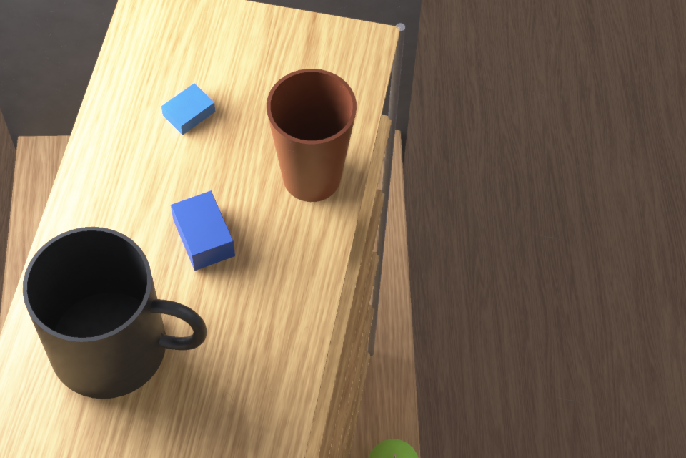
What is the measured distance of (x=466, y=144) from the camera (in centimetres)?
307.5

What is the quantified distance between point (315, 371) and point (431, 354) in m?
1.824

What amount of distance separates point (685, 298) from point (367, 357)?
1312 mm

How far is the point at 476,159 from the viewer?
120.36 inches

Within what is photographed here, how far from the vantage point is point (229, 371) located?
1.019m

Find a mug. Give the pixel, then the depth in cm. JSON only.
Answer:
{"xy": [98, 301], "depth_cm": 104.0}

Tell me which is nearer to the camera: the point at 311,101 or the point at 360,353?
the point at 311,101

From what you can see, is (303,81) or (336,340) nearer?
(303,81)

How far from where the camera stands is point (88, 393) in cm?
99.9

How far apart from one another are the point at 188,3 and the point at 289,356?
347mm

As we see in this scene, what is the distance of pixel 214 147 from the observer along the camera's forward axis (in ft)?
3.654

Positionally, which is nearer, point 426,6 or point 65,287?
point 65,287

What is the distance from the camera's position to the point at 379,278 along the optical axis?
1.597 metres

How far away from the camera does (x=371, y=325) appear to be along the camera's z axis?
67.61 inches

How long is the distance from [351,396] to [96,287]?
2.077 feet

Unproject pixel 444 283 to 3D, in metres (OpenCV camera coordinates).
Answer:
(0.217, 0.117, 2.906)

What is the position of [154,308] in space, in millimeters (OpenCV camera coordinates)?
(-132, 55, 945)

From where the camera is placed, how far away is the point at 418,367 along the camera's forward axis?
2.812 meters
